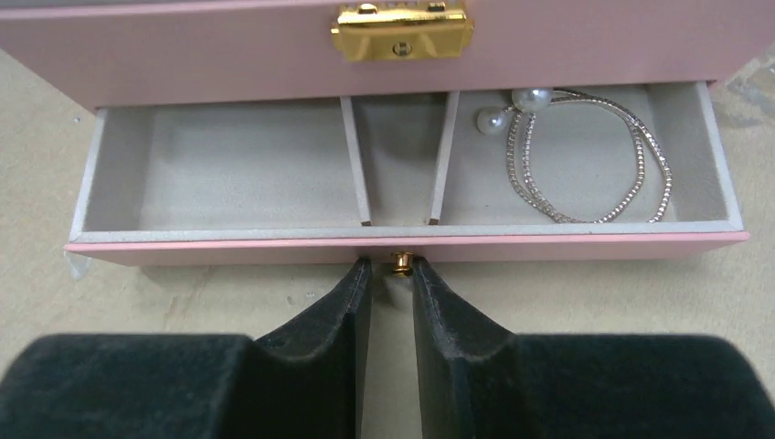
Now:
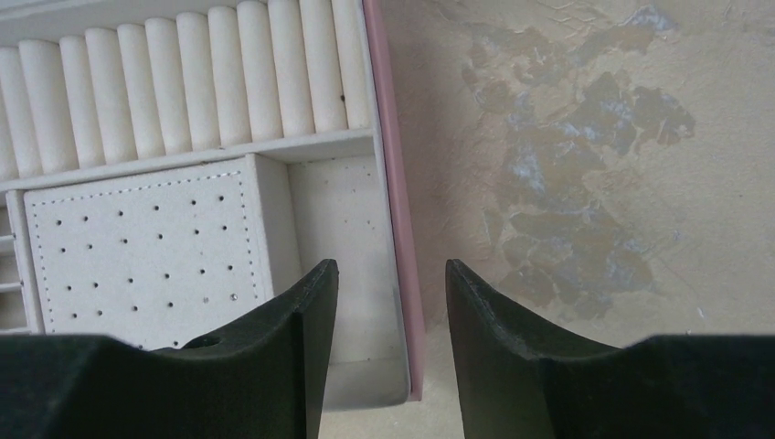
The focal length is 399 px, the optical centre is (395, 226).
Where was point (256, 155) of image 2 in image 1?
out of view
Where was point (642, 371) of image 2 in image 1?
on the gripper
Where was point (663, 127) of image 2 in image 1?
out of view
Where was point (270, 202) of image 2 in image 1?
out of view
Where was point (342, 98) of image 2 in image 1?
out of view
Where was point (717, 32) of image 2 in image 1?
out of view
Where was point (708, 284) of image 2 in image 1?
out of view
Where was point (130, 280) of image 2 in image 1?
out of view
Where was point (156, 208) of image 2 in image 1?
out of view
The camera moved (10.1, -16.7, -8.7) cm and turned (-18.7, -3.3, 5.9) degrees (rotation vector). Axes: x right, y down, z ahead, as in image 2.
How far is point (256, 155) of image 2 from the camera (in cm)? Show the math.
In image 1: out of view, so can't triangulate
Depth ~ 15.5 cm
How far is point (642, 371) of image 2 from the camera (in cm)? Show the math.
In image 1: it moves with the camera, so can't triangulate
Depth ~ 3.6 cm
